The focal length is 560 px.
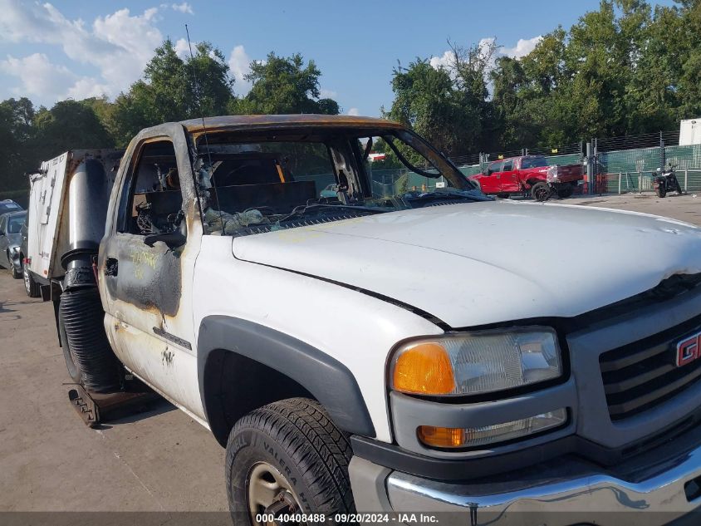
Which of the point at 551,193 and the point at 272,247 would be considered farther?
the point at 551,193

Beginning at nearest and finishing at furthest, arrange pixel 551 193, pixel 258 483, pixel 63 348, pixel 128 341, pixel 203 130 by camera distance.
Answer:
pixel 258 483
pixel 203 130
pixel 128 341
pixel 63 348
pixel 551 193

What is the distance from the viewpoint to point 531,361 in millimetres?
1572

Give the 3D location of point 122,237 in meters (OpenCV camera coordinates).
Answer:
(-1.39, -0.16, 3.42)

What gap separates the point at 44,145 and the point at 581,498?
4599cm

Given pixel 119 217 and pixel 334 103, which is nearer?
pixel 119 217

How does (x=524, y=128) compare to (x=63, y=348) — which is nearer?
(x=63, y=348)

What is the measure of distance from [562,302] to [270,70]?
37.7 metres

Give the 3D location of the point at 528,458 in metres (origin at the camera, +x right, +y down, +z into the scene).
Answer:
(0.50, 0.55, 1.57)

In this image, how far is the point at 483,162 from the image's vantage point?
29.3 m

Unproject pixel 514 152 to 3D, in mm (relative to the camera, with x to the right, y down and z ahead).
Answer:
(10342, -6966, 35274)

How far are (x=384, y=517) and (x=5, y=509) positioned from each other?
2621 millimetres

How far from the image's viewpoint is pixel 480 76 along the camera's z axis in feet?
139

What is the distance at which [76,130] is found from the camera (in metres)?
41.2

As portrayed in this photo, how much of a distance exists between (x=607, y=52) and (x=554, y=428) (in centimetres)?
5545

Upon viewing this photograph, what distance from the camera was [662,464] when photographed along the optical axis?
1659 millimetres

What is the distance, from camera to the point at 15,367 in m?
5.73

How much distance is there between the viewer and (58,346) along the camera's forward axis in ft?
21.2

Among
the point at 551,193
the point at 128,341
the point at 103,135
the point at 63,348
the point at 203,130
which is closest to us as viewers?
the point at 203,130

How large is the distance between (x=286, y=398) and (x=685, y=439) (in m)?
1.47

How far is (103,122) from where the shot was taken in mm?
44326

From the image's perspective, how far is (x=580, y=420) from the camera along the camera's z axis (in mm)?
1595

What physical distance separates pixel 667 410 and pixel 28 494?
338 centimetres
